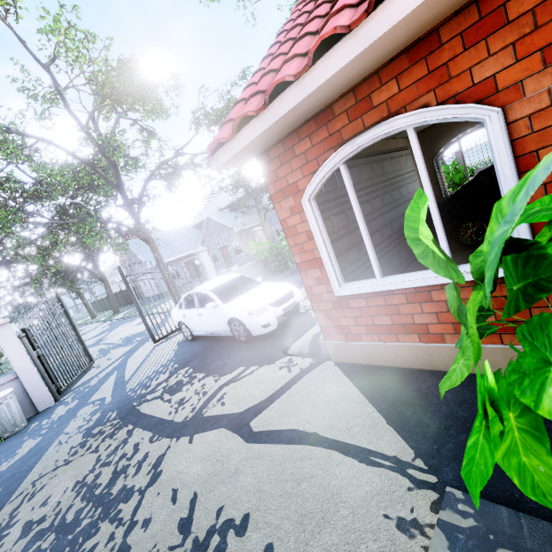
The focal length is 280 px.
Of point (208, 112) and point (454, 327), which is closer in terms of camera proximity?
point (454, 327)

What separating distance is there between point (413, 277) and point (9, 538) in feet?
17.7

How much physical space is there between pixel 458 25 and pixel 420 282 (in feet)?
6.89

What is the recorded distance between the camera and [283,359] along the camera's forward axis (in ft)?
16.4

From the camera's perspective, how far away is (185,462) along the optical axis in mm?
3343

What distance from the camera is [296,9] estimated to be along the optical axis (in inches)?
195

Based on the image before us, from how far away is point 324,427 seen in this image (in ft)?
9.92

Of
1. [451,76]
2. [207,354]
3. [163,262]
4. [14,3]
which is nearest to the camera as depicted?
[451,76]

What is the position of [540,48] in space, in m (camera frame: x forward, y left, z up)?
(1.89, -1.76, 1.51)

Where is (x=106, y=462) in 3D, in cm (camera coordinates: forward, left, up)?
(396, 237, -262)

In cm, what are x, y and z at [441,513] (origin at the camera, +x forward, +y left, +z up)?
(174, -102, -147)

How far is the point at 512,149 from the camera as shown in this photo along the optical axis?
7.06 ft

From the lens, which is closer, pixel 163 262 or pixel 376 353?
pixel 376 353

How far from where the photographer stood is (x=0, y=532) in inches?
134

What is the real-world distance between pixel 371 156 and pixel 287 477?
5.82 meters

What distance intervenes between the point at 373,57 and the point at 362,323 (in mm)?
2762

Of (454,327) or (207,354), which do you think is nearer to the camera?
(454,327)

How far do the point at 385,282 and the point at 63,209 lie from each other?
32873 millimetres

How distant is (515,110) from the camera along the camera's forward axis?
2.07 m

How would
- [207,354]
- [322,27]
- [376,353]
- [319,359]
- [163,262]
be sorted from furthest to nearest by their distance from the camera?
[163,262] > [207,354] > [319,359] > [376,353] > [322,27]

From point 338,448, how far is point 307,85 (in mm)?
3336

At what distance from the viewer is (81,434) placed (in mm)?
5151

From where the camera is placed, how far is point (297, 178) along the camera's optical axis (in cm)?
350
